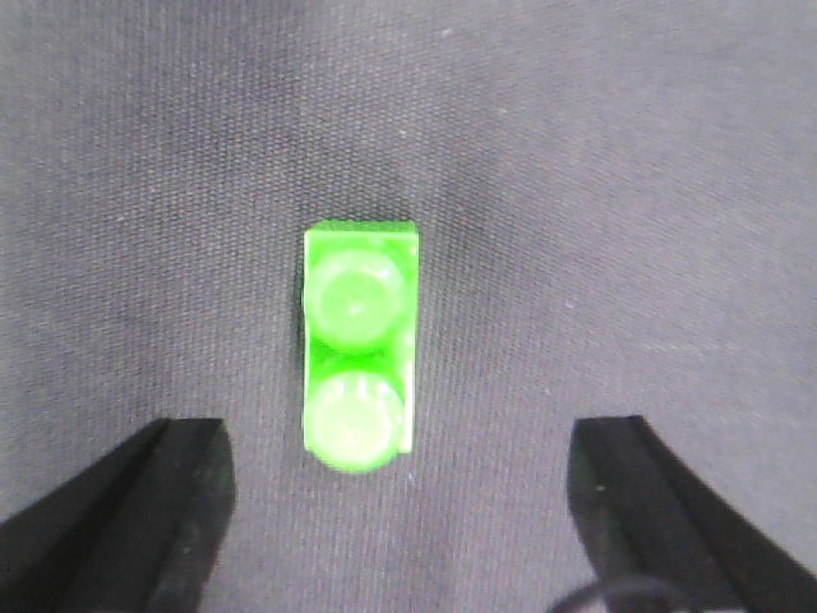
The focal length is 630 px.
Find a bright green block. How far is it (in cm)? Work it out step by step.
Position in the image: (361, 264)
Endpoints: (306, 345), (414, 348)
Span in pixels = sqrt((414 - 306)**2 + (348 - 345)**2) = 108 px
Actual span ~ 2.8 cm
Distance = focal length * actual span / span in pixels = 630 * 2.8 / 108 = 16.3 cm
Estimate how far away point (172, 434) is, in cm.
10.1
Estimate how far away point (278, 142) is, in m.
0.198
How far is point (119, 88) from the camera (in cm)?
19.6
